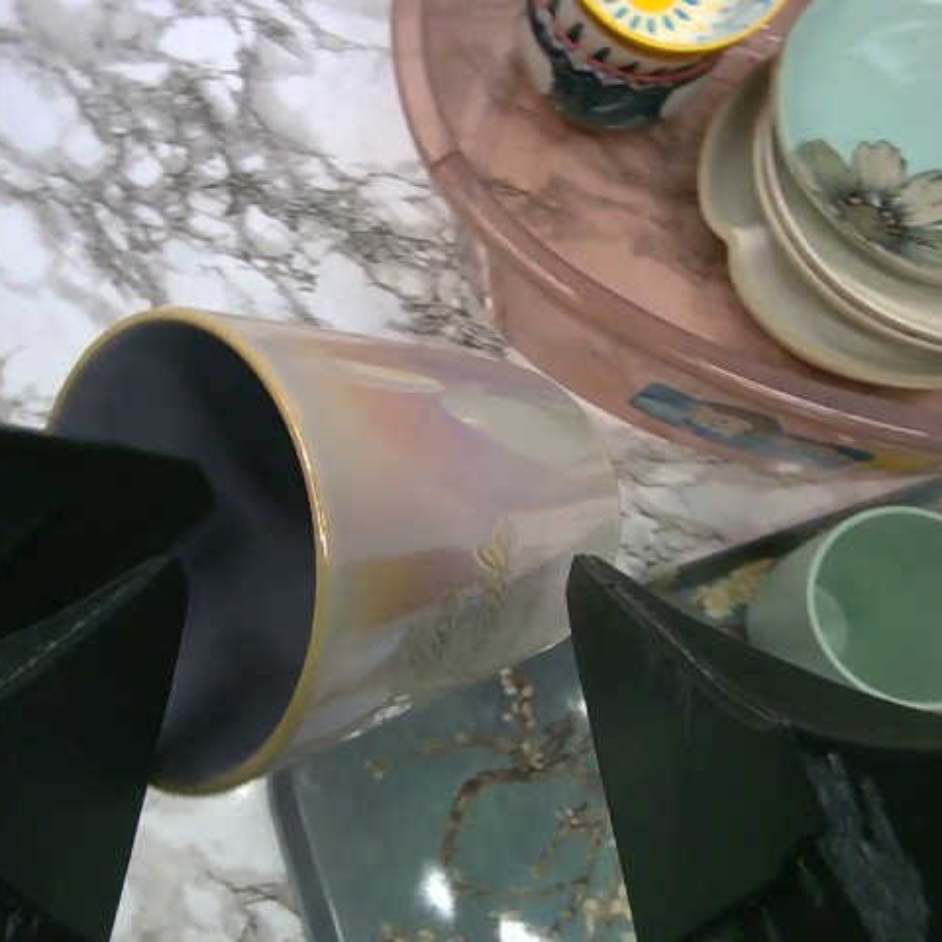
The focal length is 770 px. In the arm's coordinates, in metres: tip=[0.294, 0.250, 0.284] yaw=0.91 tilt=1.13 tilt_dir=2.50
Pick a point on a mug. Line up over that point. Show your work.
Mug: pixel (413, 495)
Going straight down, the gripper lands at: (372, 577)
Gap right in the picture: about 0.008 m
Gap up in the picture: about 0.011 m
Picture right, in the arm's axes = (cos(yaw), sin(yaw)) = (cos(0.91), sin(0.91)) = (0.614, 0.790)
Picture up, in the arm's axes = (-sin(yaw), cos(yaw)) = (-0.790, 0.614)
Move = gap right * picture right + gap up * picture up = 0.008 * (0.614, 0.790) + 0.011 * (-0.790, 0.614) = (-0.004, 0.013) m
Target = tip + move = (0.294, 0.250) + (-0.004, 0.013) = (0.290, 0.263) m
Length of the move = sqrt((-0.004)^2 + 0.013^2) = 0.014 m
Lined up already (within 0.02 m)? 0.014 < 0.02, so yes
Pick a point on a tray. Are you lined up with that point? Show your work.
Tray: pixel (458, 823)
Going straight down, the gripper lands at: (372, 577)
Gap right in the picture: about 0.024 m
Gap up in the picture: about -0.089 m
Picture right, in the arm's axes = (cos(yaw), sin(yaw)) = (cos(0.91), sin(0.91)) = (0.614, 0.790)
Picture up, in the arm's axes = (-sin(yaw), cos(yaw)) = (-0.790, 0.614)
Move = gap right * picture right + gap up * picture up = 0.024 * (0.614, 0.790) + (-0.089) * (-0.790, 0.614) = (0.085, -0.036) m
Target = tip + move = (0.294, 0.250) + (0.085, -0.036) = (0.379, 0.214) m
Length of the move = sqrt(0.085^2 + (-0.036)^2) = 0.092 m
Lined up (within 0.02 m)? 0.092 >= 0.02, so no
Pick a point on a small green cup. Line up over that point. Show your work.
Small green cup: pixel (893, 607)
Going straight down, the gripper lands at: (372, 577)
Gap right in the picture: about 0.218 m
Gap up in the picture: about 0.010 m, ignoring height (the point only appears below the landing spot because of the viewpoint)
Picture right, in the arm's axes = (cos(yaw), sin(yaw)) = (cos(0.91), sin(0.91)) = (0.614, 0.790)
Picture up, in the arm's axes = (-sin(yaw), cos(yaw)) = (-0.790, 0.614)
Move = gap right * picture right + gap up * picture up = 0.218 * (0.614, 0.790) + 0.010 * (-0.790, 0.614) = (0.126, 0.178) m
Target = tip + move = (0.294, 0.250) + (0.126, 0.178) = (0.420, 0.428) m
Length of the move = sqrt(0.126^2 + 0.178^2) = 0.218 m
Lined up already (within 0.02 m)? 0.218 >= 0.02, so no
